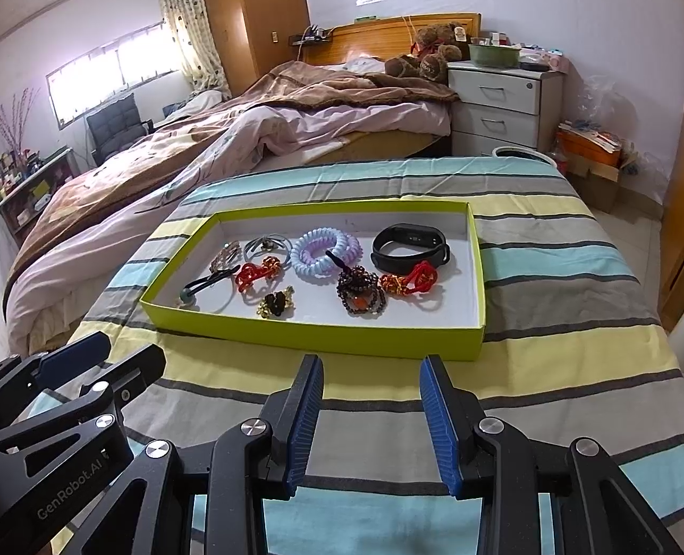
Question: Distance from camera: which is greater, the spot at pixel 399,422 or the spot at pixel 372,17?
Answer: spot at pixel 372,17

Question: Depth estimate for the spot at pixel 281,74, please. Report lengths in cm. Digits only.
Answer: 186.3

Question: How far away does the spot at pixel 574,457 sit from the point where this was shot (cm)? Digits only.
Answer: 5.6

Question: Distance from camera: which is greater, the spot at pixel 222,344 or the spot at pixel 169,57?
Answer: spot at pixel 169,57

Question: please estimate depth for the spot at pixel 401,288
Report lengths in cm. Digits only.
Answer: 24.2

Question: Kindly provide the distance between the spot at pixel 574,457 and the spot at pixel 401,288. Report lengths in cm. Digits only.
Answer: 19.0

